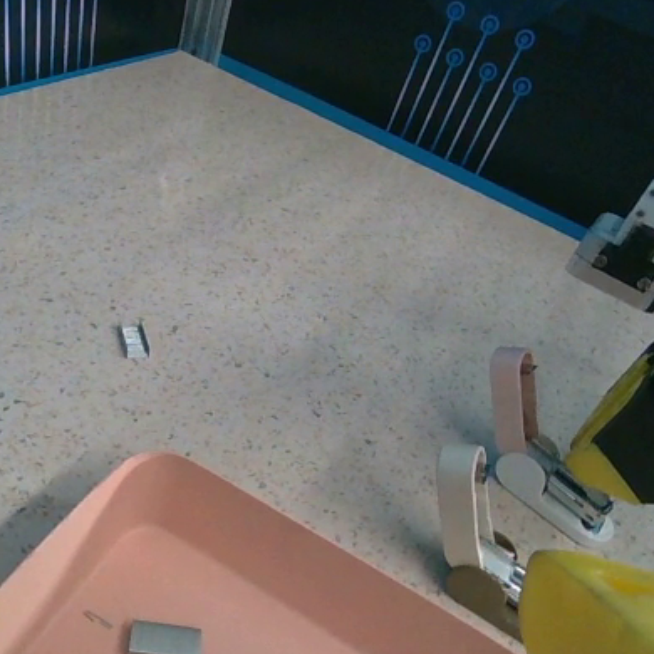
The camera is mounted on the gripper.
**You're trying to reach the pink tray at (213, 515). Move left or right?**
left

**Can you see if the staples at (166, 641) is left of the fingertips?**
yes

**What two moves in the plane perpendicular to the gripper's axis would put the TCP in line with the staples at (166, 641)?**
left by 3.2 cm / down by 13.6 cm

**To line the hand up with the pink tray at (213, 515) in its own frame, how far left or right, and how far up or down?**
left by 1.7 cm / down by 11.1 cm

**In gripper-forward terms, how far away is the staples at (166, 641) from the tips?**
9.8 cm

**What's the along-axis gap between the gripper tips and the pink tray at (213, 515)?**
13.9 cm

